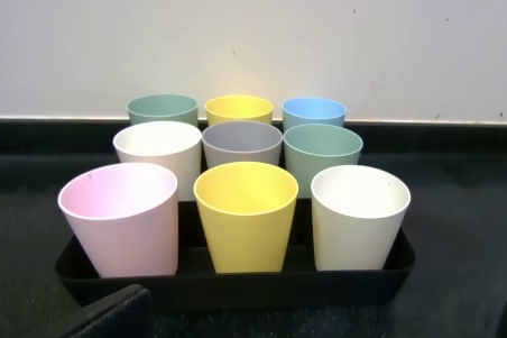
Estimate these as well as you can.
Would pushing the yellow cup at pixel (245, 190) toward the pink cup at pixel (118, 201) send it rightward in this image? no
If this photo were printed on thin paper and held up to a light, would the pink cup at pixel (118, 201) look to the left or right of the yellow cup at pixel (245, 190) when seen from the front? left
